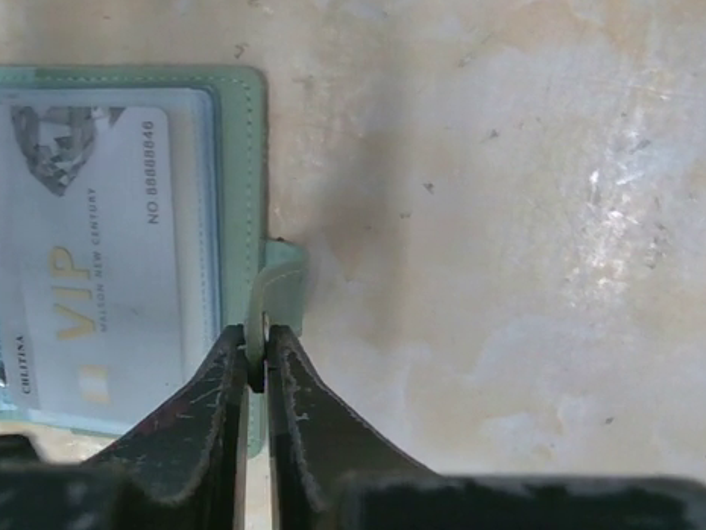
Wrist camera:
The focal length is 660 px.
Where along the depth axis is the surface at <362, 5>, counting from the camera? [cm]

14.6 cm

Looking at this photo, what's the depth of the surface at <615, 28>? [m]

0.142 m

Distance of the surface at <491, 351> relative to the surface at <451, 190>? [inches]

1.6 in

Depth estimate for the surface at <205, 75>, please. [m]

0.154 m

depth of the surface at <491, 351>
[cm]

16.6 cm

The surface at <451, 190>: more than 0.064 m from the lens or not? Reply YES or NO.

YES

